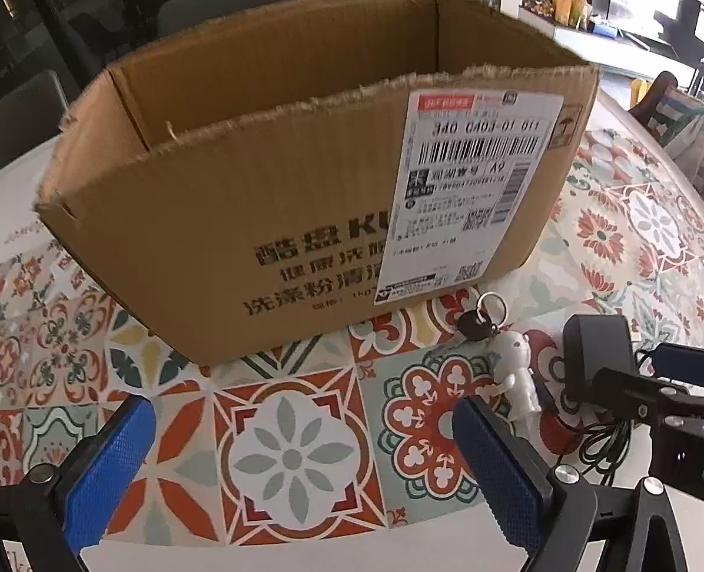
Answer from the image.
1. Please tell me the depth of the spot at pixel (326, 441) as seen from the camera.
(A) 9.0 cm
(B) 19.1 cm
(B)
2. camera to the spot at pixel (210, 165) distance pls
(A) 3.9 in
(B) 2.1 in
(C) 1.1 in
(A)
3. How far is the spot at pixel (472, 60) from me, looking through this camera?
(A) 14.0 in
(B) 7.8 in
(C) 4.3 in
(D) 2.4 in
(B)
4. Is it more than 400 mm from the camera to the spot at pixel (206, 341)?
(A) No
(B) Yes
(A)
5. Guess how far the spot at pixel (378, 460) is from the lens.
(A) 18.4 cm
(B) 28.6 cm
(A)
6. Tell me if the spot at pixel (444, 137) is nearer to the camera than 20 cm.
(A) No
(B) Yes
(B)
